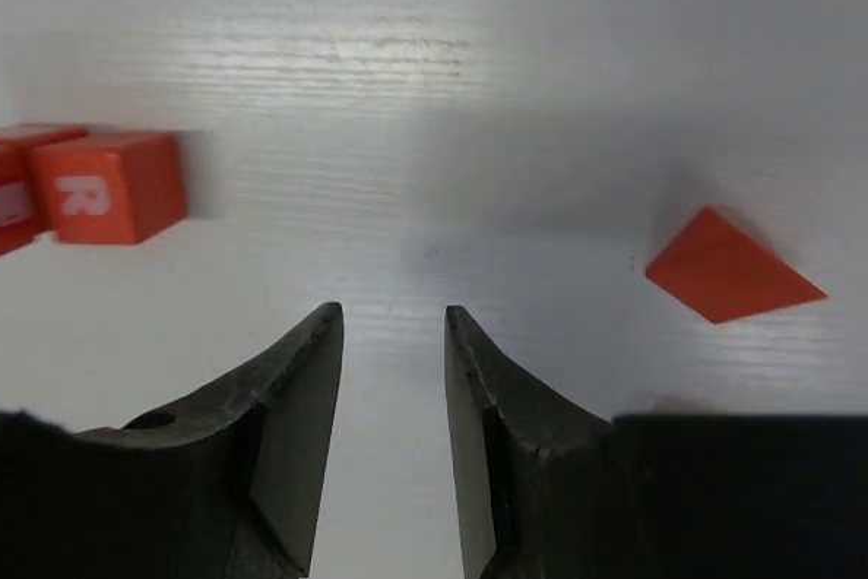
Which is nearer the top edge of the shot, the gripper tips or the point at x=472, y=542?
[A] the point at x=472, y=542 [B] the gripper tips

[B]

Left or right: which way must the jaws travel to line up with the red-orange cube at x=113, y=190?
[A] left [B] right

[A]

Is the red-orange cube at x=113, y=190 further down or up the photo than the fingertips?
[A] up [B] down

[A]

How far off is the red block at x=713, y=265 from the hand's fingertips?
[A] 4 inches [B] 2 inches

[A]

